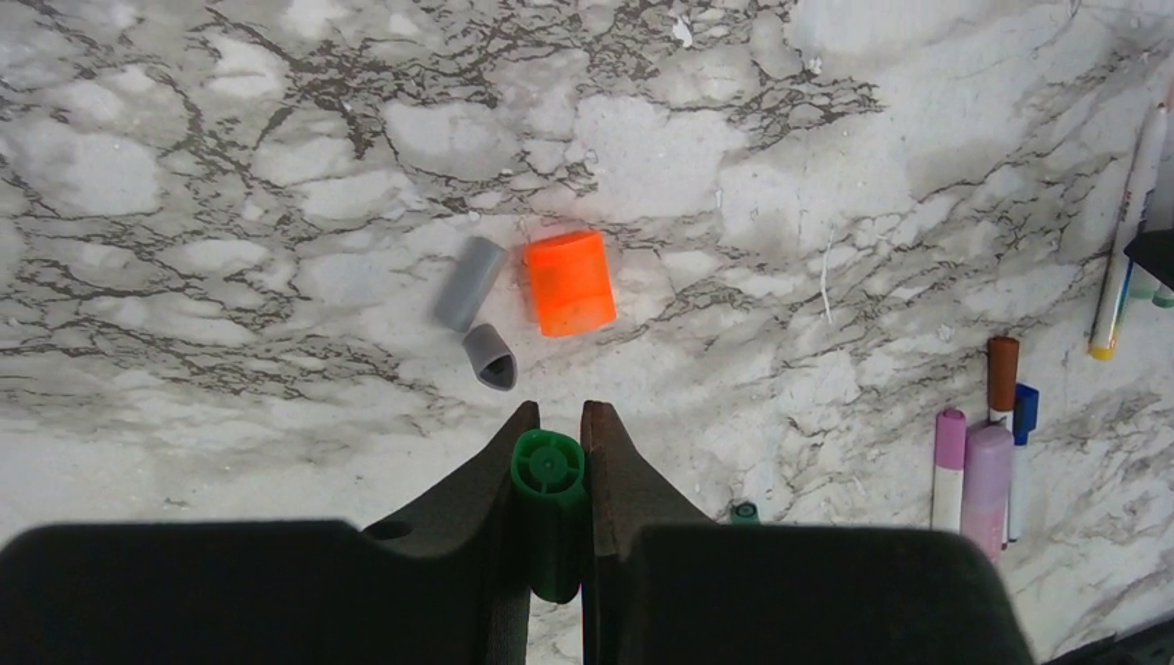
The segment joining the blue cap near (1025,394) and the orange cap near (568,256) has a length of 263mm.
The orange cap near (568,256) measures 25mm across.
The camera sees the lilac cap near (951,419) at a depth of 296mm.
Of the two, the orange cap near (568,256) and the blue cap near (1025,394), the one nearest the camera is the orange cap.
